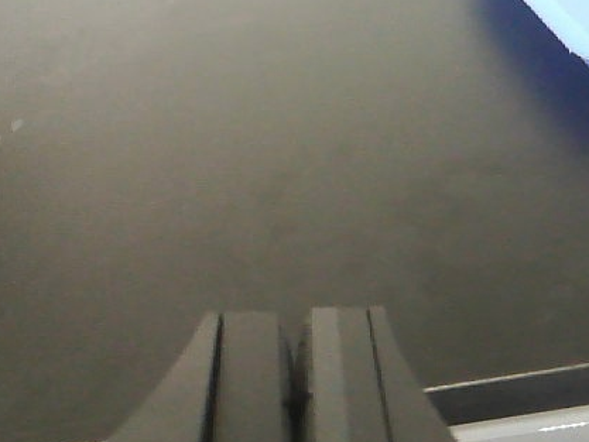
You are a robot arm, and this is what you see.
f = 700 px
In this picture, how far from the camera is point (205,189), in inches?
about 14.2 inches

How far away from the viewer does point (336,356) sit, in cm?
about 9.9 centimetres

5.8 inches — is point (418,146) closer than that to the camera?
nope

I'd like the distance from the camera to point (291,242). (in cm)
about 31.9 centimetres

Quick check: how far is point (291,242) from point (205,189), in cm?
about 6.7 centimetres

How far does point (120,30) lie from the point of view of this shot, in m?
about 0.538 metres

